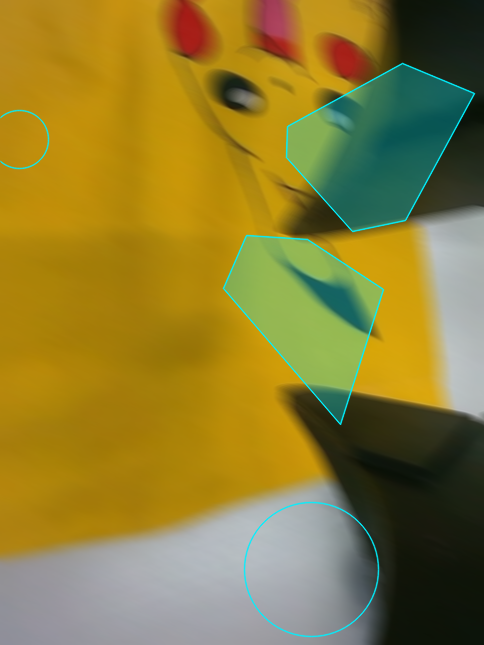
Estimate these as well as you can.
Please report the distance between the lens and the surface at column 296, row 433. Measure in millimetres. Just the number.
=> 203
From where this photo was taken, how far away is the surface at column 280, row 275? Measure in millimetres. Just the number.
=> 216
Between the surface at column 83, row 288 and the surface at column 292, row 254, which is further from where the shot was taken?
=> surface at column 292, row 254
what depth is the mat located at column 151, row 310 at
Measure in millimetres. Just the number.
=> 181
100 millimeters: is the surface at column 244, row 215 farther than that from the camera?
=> yes
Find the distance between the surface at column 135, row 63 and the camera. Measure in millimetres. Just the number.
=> 199
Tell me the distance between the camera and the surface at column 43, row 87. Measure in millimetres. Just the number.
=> 177
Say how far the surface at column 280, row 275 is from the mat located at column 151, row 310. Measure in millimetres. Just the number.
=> 75
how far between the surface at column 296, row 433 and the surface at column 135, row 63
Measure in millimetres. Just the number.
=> 207
